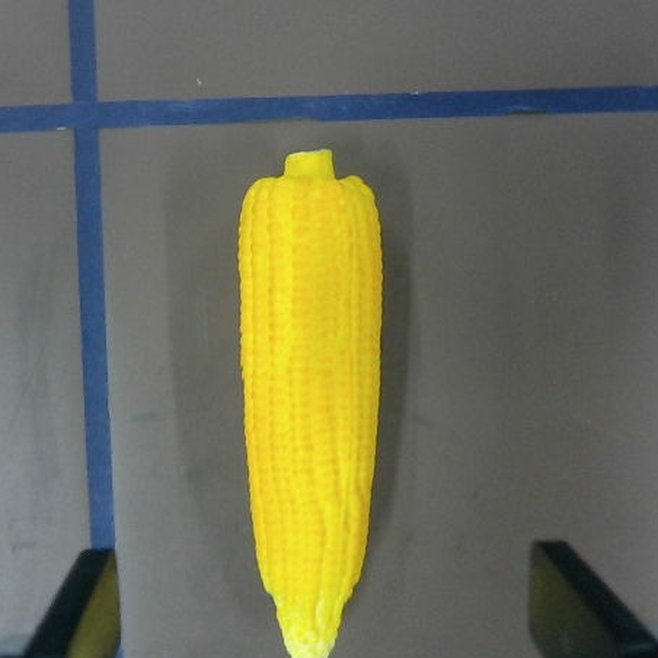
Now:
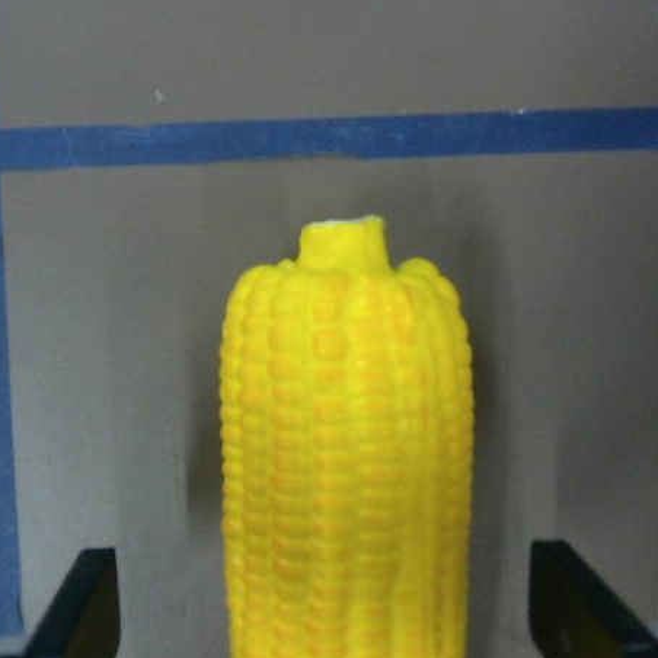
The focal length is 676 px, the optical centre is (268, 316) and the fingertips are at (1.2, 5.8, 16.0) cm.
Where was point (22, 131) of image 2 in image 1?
[113, 103]
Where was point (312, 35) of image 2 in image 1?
[292, 46]
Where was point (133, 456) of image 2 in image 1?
[179, 309]
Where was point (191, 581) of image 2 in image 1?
[215, 387]
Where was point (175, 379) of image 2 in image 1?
[206, 257]
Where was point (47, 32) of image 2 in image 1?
[129, 42]
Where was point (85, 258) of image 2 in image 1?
[151, 183]
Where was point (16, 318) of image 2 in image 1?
[108, 221]
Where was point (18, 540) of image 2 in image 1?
[107, 364]
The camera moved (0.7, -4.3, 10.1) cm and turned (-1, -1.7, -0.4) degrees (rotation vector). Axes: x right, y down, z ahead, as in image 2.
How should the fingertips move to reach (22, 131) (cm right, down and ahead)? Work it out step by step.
Match in image 1: (113, 103)
Lens distortion: small
Corrected for the turn = (113, 103) rotated by (1, 1.7, 0.4) degrees = (135, 90)
Disparity in x = 135 - 22 = 113 px
Pixels from centre = 135 - 268 = -133 px
Depth = (focal length · move right - pixels from centre · move ahead) / disparity = (676 · 0.7 - (-133) · 10.1) / 113 = (473.2 - (-1343.3)) / 113 = 1816.5 / 113 = 16.1 cm
Right of the camera = (x - centre x) · depth / focal length = (22 - 268) · 16.1 / 676 = -5.9 cm
Down from the camera = (y - centre y) · depth / focal length = (131 - 316) · 16.1 / 676 = -4.4 cm
From the fingertips = (right, down, depth) - fingertips = (-5.9, -4.4, 16.1) - (1.2, 5.8, 16.0) = (-7.1, -10.2, 0.1) cm
If I closed now, would that point be between the fingertips? no
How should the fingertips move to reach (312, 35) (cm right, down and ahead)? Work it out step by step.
Match in image 1: (292, 46)
Lens distortion: small
Corrected for the turn = (292, 46) rotated by (1, 1.7, 0.4) degrees = (314, 32)
Disparity in y = 32 - 35 = -3 px, too small to triangulate
Estimated depth ≈ 15.9 cm
Right of the camera = (x - centre x) · depth / focal length = (312 - 268) · 15.9 / 676 = 1.0 cm
Down from the camera = (y - centre y) · depth / focal length = (35 - 316) · 15.9 / 676 = -6.6 cm
From the fingertips = (right, down, depth) - fingertips = (1.0, -6.6, 15.9) - (1.2, 5.8, 16.0) = (-0.2, -12.4, -0.1) cm
If I closed now, would that point be between the fingertips? no
